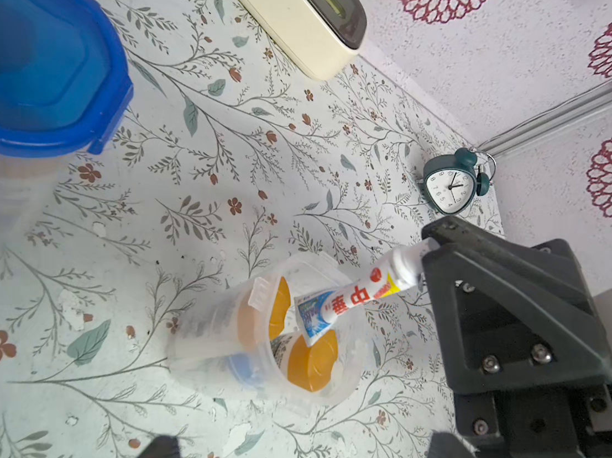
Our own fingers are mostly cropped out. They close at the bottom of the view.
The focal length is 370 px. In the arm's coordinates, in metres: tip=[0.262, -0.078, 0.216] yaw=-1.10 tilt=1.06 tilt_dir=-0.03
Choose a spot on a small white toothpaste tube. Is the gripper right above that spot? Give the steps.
Small white toothpaste tube: pixel (348, 294)
Spot straight below the gripper: (105, 428)
Offset right in the image ~ 0.055 m
Offset up in the image ~ 0.058 m
Image right, in the arm's axes = (cos(yaw), sin(yaw)) = (cos(-1.10), sin(-1.10)) = (0.454, -0.891)
Image up, in the arm's axes = (-sin(yaw), cos(yaw)) = (0.891, 0.454)
Move = offset right * image right + offset up * image up = 0.055 * (0.454, -0.891) + 0.058 * (0.891, 0.454) = (0.077, -0.023) m
Goal = tip + move = (0.262, -0.078) + (0.077, -0.023) = (0.339, -0.101) m
Length of the move = sqrt(0.077**2 + (-0.023)**2) = 0.080 m
Lined up (within 0.02 m)? 0.080 >= 0.02, so no
